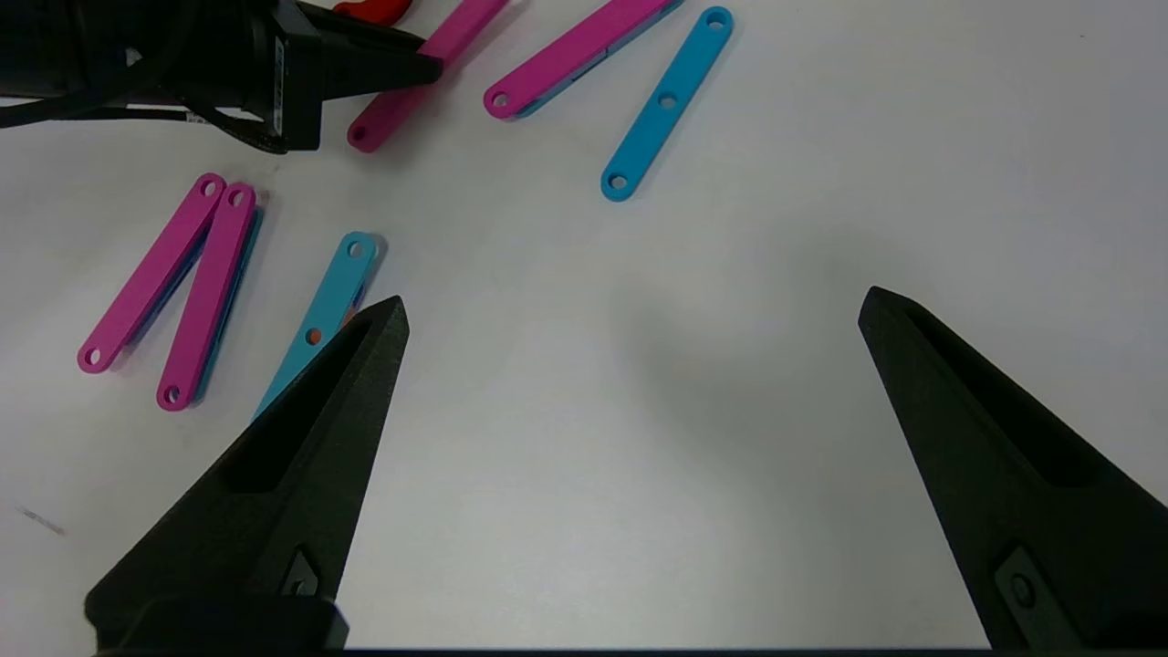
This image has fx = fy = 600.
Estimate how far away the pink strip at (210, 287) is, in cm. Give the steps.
Real size ≈ 12.7 cm
Endpoints: (171, 409), (244, 186)
Apparent size = sqrt((244 - 171)^2 + (409 - 186)^2) = 235 px
Distance from the camera = focal length * real size / apparent size = 600 * 12.7 / 235 = 32.4 cm
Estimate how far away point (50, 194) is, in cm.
36.4
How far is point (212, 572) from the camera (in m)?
0.066
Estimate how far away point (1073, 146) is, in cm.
27.8
